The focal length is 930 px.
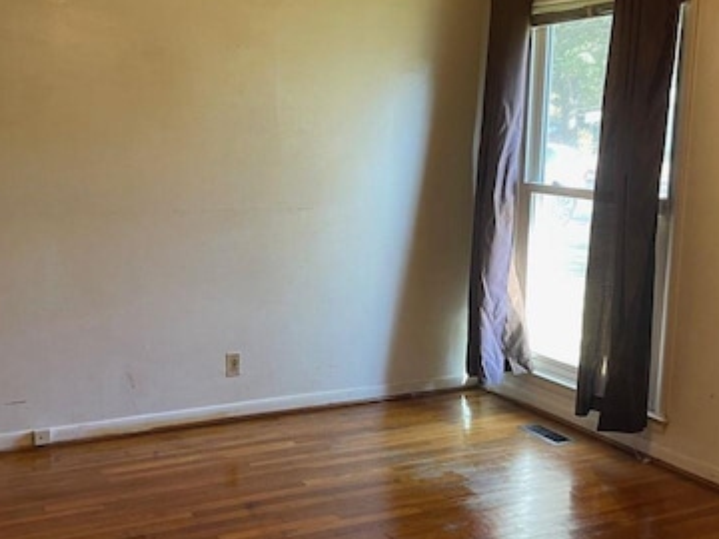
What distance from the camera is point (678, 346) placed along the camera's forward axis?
386 centimetres

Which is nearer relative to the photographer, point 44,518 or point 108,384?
point 44,518

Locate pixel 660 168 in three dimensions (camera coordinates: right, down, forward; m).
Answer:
(1.16, -0.39, 3.75)

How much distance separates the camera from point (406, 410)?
15.1ft

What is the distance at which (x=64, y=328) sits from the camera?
12.7 feet

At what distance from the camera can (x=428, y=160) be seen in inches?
183

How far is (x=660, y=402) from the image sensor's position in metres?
3.96

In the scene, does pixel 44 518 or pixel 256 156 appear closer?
pixel 44 518

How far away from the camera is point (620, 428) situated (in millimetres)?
3930

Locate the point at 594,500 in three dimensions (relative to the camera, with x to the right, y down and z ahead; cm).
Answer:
(87, 87, 359)

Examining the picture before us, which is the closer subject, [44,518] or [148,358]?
[44,518]

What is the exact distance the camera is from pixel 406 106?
4.54 metres

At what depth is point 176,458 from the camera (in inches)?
151

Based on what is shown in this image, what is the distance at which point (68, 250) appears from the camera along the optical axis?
3.84m

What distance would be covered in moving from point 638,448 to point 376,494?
1225mm

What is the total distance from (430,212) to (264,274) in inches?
36.8

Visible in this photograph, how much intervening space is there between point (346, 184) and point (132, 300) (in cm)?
116

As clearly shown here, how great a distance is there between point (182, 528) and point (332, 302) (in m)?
1.58

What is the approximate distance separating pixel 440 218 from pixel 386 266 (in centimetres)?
38

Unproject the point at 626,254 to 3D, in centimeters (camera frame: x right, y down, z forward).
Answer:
(106, -6, 383)

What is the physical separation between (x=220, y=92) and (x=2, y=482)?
1.86 m
